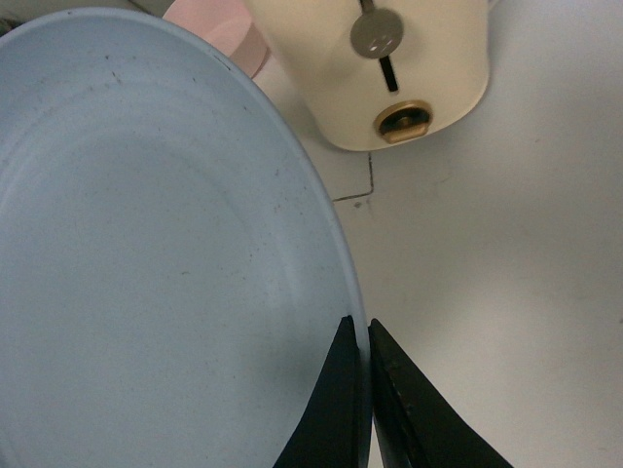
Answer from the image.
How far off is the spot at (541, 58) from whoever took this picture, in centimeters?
28.3cm or so.
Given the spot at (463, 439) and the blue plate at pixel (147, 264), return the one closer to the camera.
The spot at (463, 439), it seems.
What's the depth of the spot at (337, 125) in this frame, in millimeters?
About 275mm from the camera.
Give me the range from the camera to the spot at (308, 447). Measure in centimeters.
Looks like 6.5cm.
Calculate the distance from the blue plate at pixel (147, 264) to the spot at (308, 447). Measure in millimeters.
Estimated: 94mm.
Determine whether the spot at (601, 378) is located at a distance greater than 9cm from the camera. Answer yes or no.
Yes
